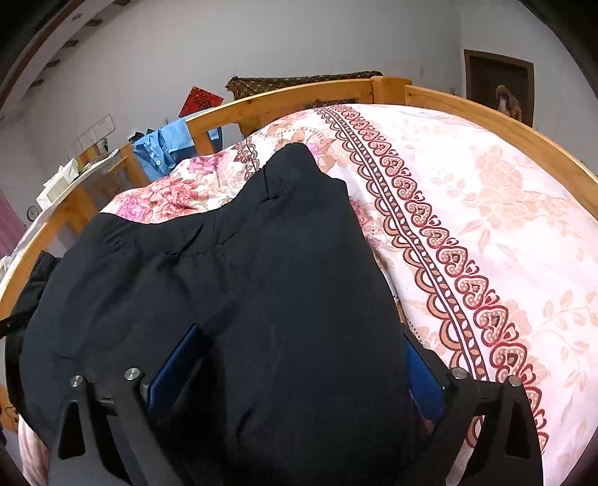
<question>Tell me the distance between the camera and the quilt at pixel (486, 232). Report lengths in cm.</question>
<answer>14.0cm, roughly.</answer>
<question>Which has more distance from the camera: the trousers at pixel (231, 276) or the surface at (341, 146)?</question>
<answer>I'd go with the surface at (341, 146).</answer>
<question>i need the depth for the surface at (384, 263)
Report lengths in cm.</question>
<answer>It's 17.7cm away.</answer>
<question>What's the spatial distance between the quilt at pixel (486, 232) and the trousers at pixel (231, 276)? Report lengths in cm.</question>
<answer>Best guess: 19.9cm.</answer>
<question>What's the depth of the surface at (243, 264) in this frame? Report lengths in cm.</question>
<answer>Its depth is about 14.1cm.</answer>
